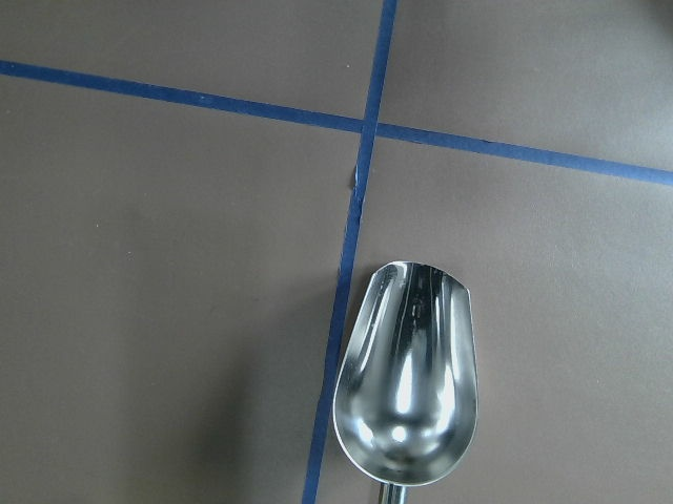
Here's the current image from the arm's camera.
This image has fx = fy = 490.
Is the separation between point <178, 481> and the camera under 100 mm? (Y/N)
N
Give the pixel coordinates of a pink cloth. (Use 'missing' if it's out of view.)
missing
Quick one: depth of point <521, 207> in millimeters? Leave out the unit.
362
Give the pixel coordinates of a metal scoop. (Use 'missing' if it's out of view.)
<408, 374>
